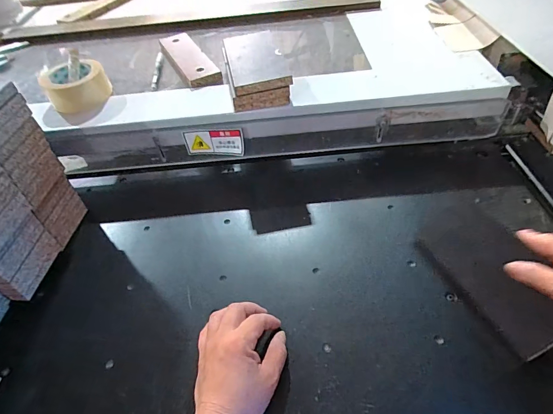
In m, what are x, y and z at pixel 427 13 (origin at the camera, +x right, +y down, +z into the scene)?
(0.332, -0.425, 0.772)

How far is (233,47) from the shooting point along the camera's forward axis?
63.3 centimetres

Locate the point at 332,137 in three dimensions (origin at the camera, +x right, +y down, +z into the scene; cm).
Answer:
(9.6, -12.1, 60.8)

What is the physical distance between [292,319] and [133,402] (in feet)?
0.657

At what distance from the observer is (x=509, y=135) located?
25.41 inches

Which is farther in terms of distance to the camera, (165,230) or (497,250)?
(165,230)

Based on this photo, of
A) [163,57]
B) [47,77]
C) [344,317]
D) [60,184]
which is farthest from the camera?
[163,57]

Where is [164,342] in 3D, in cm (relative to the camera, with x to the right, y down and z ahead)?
(-13.7, 16.7, 43.1)

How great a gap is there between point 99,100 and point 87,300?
368 millimetres

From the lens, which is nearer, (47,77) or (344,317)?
(344,317)

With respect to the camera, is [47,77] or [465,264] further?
[47,77]

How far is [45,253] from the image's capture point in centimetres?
50.6

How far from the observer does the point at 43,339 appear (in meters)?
0.445

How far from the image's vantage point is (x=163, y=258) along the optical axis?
52.7cm

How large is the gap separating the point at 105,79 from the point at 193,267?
0.406 metres

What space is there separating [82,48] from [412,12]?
2.416 ft

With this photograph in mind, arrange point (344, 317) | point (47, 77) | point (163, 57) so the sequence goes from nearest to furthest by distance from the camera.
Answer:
point (344, 317) → point (47, 77) → point (163, 57)

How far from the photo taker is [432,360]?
39.2 centimetres

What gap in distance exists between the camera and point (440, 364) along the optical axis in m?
0.389

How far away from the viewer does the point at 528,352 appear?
381 mm

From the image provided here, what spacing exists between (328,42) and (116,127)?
440 millimetres

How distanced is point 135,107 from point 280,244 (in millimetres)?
353

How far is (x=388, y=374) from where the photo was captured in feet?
1.263
